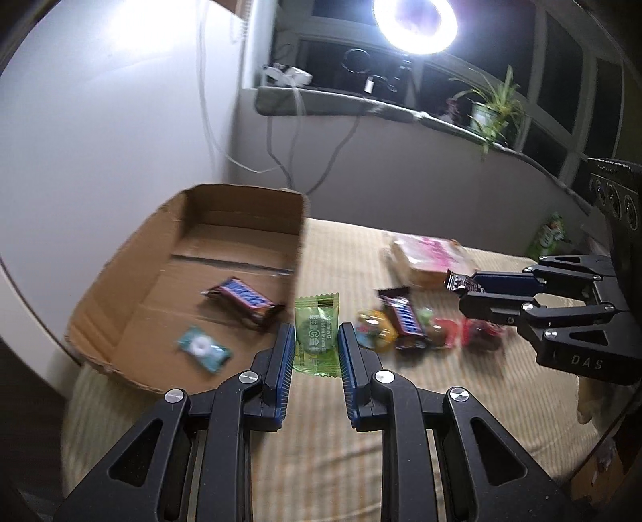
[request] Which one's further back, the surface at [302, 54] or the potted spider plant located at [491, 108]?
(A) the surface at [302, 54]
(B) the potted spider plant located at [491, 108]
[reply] (A) the surface at [302, 54]
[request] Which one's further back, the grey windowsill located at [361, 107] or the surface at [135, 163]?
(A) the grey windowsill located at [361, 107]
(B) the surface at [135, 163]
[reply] (A) the grey windowsill located at [361, 107]
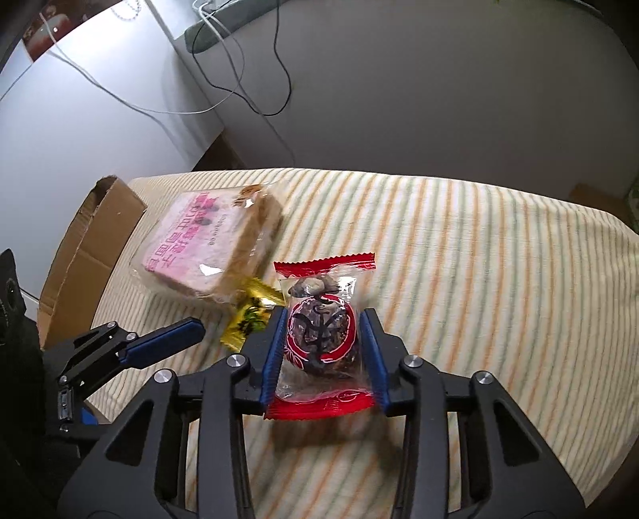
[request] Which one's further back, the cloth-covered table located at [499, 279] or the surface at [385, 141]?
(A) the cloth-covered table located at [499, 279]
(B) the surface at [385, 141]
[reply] (B) the surface at [385, 141]
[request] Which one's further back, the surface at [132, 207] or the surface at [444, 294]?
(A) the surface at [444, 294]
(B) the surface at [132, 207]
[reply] (B) the surface at [132, 207]
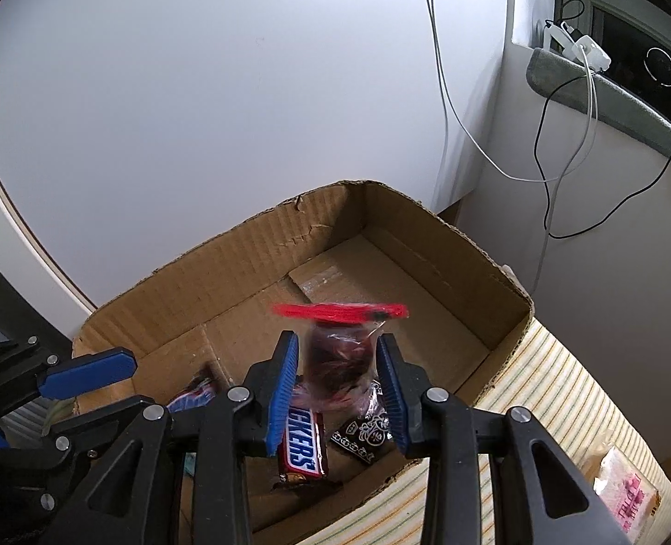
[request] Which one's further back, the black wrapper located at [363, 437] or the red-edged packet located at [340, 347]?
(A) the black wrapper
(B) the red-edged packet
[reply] (A) the black wrapper
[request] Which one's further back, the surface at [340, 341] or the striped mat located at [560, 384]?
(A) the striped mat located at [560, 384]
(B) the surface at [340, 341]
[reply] (A) the striped mat located at [560, 384]
